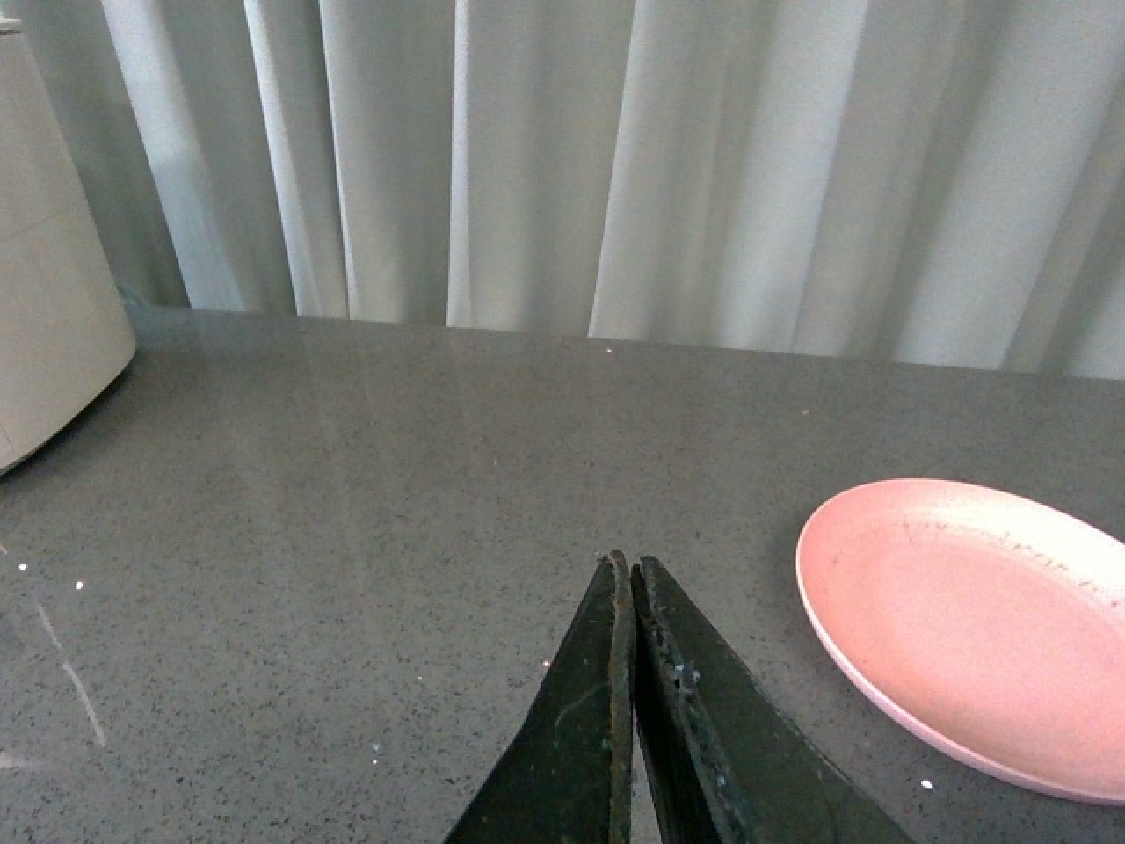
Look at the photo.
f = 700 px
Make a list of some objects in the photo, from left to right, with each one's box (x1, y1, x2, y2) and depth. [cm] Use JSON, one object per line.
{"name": "white curtain", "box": [0, 0, 1125, 378], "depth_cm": 63.4}
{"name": "white cylindrical container", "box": [0, 21, 135, 473], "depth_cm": 55.7}
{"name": "pink plate", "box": [796, 480, 1125, 804], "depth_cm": 40.5}

